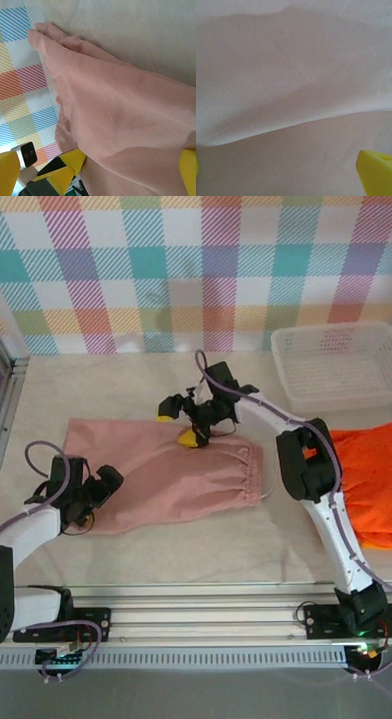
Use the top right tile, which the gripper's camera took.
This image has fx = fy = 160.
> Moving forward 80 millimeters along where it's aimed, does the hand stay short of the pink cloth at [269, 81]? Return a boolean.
False
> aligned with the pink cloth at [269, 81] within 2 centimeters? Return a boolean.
False
